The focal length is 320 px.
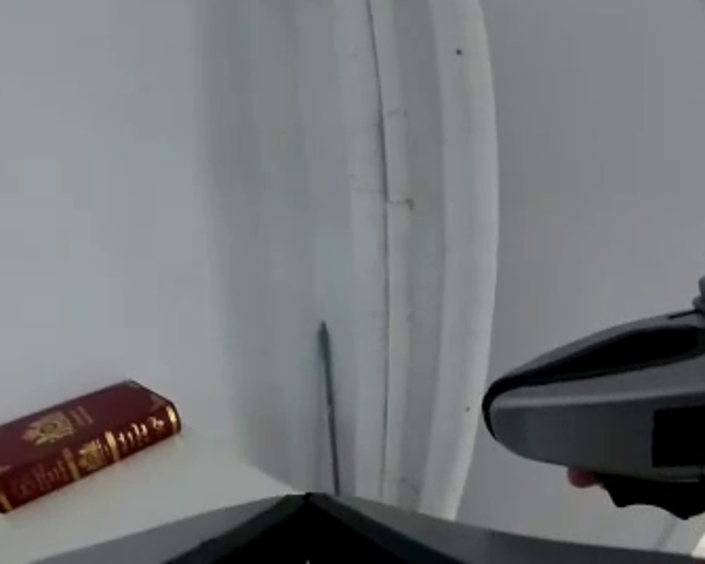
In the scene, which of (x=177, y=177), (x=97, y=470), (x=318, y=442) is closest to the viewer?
(x=97, y=470)

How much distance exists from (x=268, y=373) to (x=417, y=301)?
17.67 inches

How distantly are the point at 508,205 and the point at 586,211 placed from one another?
158mm

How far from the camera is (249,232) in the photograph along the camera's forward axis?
0.74 m

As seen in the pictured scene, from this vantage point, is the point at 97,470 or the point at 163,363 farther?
the point at 163,363

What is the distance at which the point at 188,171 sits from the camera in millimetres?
601

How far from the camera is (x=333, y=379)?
0.96 meters

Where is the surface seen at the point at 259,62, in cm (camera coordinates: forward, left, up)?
(75.3, 22.2, 59.3)

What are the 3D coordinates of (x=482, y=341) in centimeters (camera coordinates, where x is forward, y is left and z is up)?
(50.9, -21.6, -9.4)

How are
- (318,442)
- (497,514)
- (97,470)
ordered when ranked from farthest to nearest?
(318,442) > (497,514) > (97,470)

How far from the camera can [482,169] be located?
482mm

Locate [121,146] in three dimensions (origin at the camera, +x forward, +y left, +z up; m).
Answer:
(0.479, 0.411, 0.267)

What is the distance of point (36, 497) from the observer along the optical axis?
0.674 feet

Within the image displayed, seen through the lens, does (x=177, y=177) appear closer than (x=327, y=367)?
Yes

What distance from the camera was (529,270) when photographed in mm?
655

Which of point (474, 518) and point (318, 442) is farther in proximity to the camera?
point (318, 442)

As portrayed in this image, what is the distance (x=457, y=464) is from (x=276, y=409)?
1.638 ft

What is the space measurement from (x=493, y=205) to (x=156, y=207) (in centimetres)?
59.6

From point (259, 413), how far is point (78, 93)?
2.673 feet

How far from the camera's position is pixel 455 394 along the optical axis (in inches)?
20.66

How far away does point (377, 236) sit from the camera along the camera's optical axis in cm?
58.9

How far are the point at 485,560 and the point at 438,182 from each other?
0.54 m

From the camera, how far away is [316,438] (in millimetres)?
962
